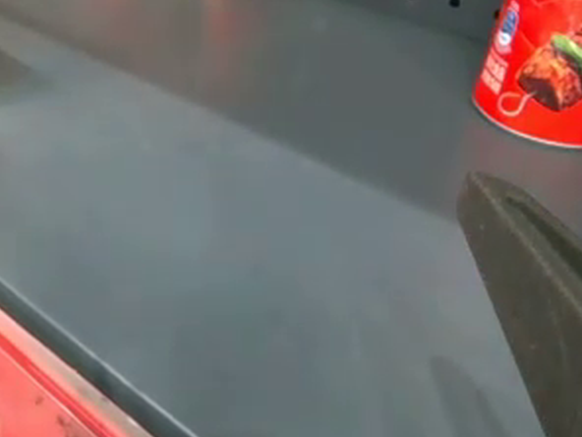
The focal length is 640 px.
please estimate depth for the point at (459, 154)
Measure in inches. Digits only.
11.8
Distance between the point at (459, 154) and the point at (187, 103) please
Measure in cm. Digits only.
12.6
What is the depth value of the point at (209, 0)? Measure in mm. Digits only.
390
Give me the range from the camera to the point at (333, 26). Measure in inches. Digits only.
15.0
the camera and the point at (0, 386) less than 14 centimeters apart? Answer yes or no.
no
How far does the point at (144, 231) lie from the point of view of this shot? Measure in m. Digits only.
0.237
